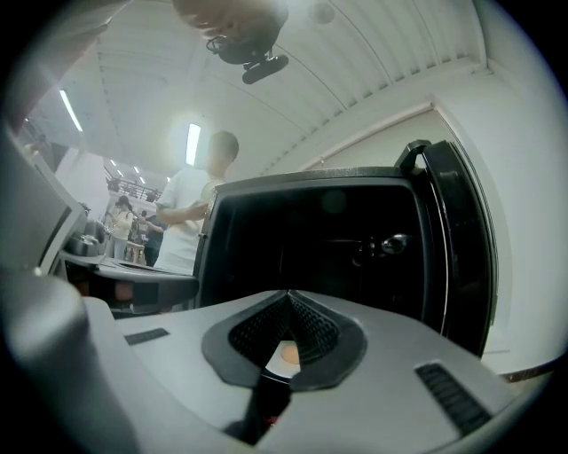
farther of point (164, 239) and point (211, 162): Point (211, 162)
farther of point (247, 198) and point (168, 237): Point (168, 237)
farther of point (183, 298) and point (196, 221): Point (196, 221)
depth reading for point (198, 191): 58.2 centimetres
